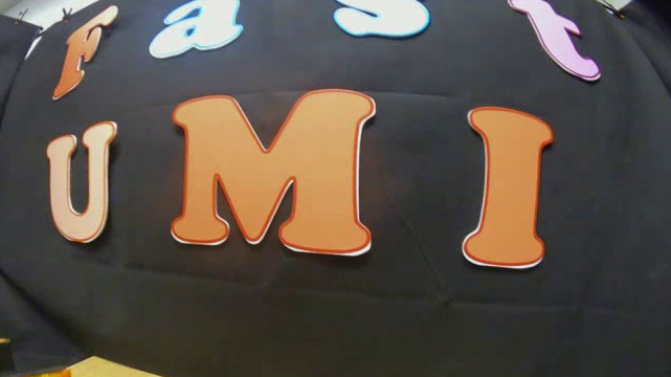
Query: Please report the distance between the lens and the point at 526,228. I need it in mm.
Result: approx. 486 millimetres
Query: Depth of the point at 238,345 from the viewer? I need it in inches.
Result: approx. 21.7 inches
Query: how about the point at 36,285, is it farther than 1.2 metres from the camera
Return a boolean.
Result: false
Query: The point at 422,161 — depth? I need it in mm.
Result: approx. 508 millimetres
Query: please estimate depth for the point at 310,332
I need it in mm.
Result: approx. 531 millimetres
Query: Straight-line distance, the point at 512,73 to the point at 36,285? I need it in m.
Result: approx. 1.204 metres
